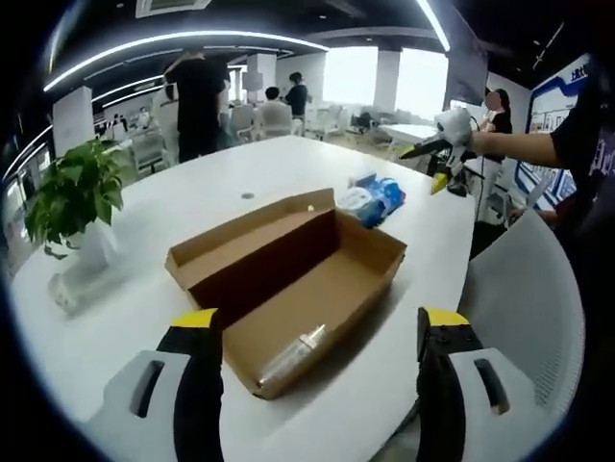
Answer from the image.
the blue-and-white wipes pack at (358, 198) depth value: 0.454 metres
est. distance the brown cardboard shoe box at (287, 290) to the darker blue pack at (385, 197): 0.351 metres
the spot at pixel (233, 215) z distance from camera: 0.496 metres
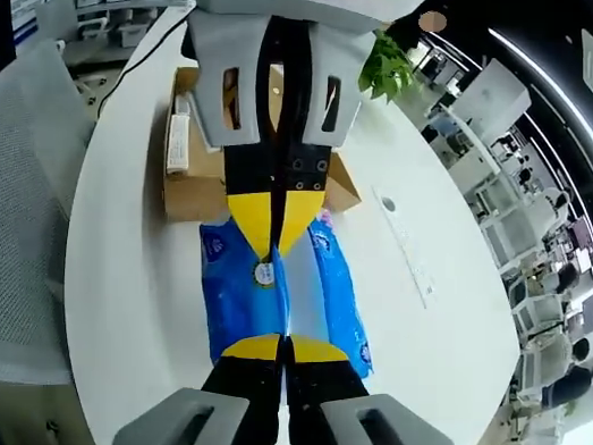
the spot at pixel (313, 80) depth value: 0.091 metres
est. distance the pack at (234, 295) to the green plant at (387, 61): 0.697 metres
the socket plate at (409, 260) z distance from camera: 0.455 metres
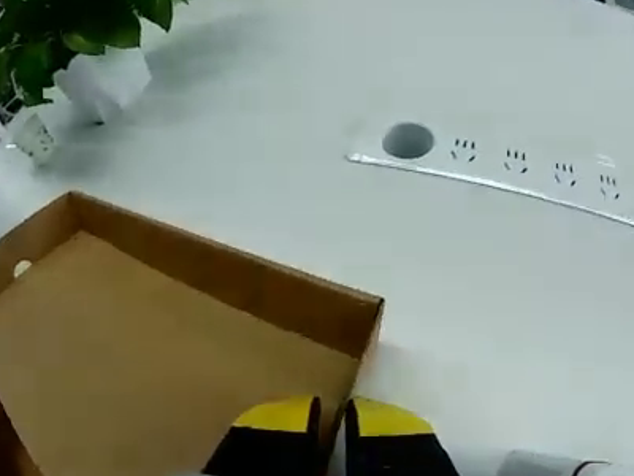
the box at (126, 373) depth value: 0.165 metres
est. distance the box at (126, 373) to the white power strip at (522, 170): 0.305 metres
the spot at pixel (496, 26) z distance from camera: 0.338 metres
